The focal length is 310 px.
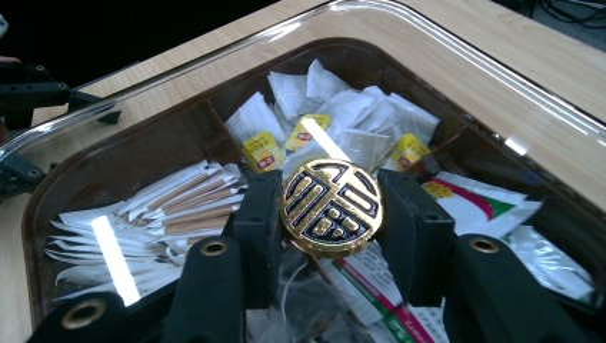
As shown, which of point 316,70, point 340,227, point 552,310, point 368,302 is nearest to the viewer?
point 552,310

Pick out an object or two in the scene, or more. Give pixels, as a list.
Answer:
- clear lid [458,55]

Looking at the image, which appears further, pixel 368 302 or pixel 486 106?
pixel 486 106

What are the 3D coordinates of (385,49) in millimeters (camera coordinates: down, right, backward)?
(-129, 87, -328)

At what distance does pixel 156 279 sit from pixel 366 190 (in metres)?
0.124

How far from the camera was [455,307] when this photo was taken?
0.227ft

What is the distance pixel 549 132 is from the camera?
254mm

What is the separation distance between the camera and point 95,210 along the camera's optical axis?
0.686ft

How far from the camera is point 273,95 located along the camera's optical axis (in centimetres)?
23.5

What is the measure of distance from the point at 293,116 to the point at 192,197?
0.297 ft

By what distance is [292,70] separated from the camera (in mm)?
244

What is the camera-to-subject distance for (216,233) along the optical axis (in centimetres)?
17.4

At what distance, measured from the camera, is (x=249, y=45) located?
35.2 centimetres

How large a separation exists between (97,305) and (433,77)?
0.315m

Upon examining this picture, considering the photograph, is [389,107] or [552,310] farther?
[389,107]

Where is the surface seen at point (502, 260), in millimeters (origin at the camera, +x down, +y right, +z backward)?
(18, 40, -62)

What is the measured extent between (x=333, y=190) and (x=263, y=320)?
0.266ft

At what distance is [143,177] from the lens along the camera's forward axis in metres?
0.231
